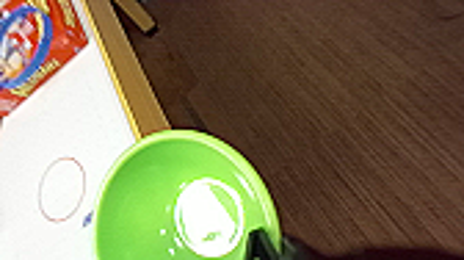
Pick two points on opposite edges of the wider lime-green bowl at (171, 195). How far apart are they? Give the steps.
Physical size ≈ 12.0 cm
Opposite edges: (100, 195), (269, 195)
Apparent size = 269 - 100 = 169 px
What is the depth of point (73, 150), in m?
0.483
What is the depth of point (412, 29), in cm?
103.8
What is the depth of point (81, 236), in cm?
42.8
